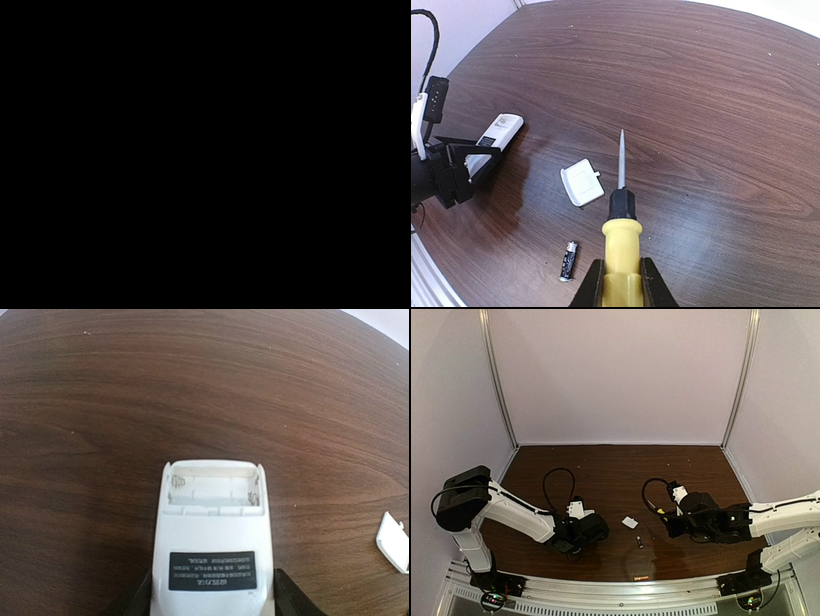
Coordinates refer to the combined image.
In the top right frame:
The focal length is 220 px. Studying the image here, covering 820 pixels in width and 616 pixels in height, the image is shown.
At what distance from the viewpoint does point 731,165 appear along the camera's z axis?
21.8 cm

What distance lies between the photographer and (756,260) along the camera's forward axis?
0.165 m

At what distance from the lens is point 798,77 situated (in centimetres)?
25.9

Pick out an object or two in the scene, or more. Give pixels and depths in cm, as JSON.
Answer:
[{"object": "screwdriver", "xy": [621, 236], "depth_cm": 8.8}, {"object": "cover", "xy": [582, 183], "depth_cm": 23.6}, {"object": "dark battery", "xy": [568, 260], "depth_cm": 19.3}]

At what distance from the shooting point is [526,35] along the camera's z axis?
46.0cm

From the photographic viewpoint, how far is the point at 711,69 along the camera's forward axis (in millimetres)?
291

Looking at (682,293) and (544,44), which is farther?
(544,44)

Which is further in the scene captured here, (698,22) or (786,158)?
(698,22)

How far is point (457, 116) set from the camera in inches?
14.14

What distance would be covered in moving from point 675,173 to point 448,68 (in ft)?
2.402

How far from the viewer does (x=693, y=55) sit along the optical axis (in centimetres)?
31.2

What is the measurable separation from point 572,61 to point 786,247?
0.410m

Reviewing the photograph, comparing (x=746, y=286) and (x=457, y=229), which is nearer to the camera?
(x=746, y=286)

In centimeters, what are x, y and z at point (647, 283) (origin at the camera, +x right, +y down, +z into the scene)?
(1.0, 4.7, 6.7)

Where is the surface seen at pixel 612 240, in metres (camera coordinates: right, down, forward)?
(-0.003, 0.038, 0.088)

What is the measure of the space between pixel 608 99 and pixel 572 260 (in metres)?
0.207

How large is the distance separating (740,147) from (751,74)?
139 mm

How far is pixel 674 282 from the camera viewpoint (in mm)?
174
